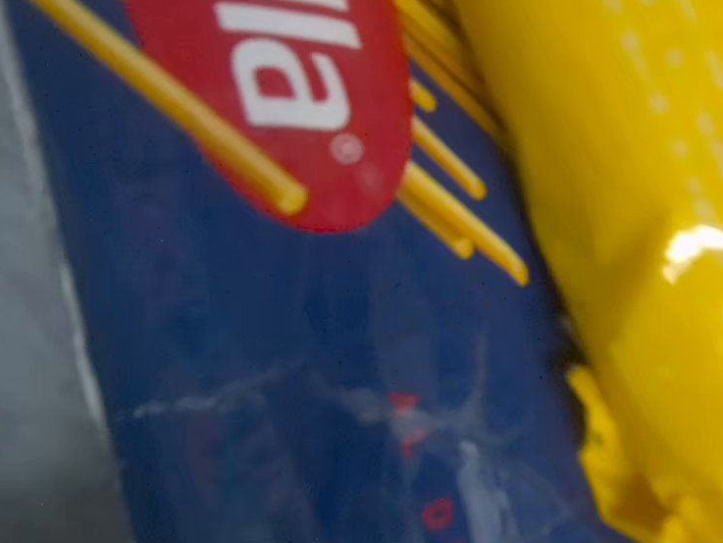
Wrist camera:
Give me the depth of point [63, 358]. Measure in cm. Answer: 10.8cm or so.
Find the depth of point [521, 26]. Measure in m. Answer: Approximately 0.075m.
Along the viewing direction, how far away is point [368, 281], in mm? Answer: About 73mm from the camera.
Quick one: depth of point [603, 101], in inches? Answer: Its depth is about 2.7in.
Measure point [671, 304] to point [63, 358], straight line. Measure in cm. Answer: 8.7cm or so.
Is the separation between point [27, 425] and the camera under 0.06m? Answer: No
